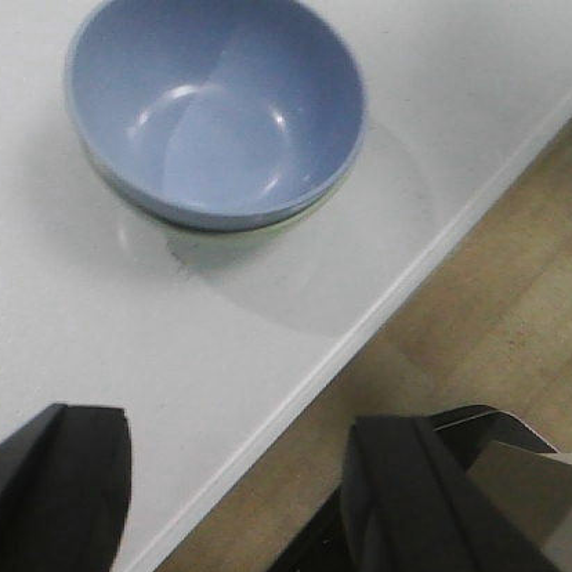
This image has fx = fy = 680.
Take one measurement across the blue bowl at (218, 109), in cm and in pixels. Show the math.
Real size ~ 12.8 cm
Opposite edges: (72, 115), (364, 115)
Size in the image = 364 - 72 = 292 px
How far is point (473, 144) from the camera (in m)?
0.38
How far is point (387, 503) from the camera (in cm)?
9.0
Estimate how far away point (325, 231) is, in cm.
35.9
